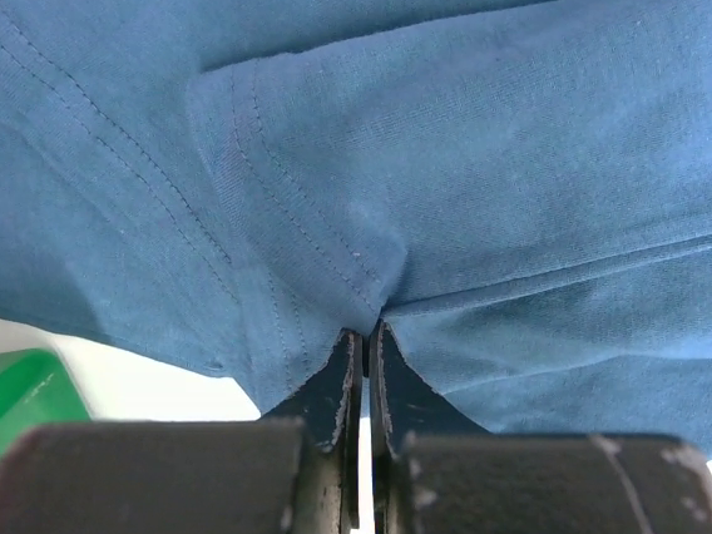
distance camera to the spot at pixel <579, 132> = 0.117 m.
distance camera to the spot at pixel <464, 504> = 0.031 m.
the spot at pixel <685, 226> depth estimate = 0.128 m.
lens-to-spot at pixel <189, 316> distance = 0.166 m.
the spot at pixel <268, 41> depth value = 0.125 m.
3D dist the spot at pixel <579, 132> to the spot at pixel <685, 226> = 0.042 m.
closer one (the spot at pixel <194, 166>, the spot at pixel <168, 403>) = The spot at pixel <194, 166>.
